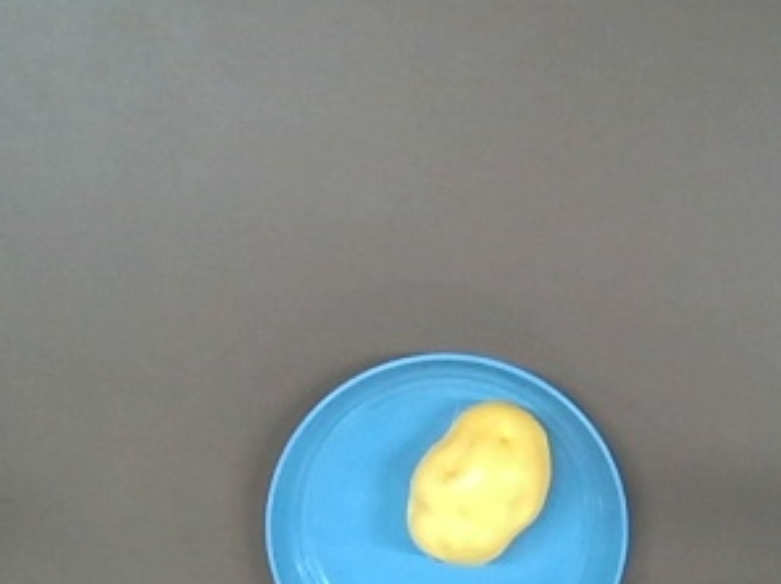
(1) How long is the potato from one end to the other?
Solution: 91 mm
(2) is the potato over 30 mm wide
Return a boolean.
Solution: True
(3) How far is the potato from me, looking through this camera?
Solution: 523 mm
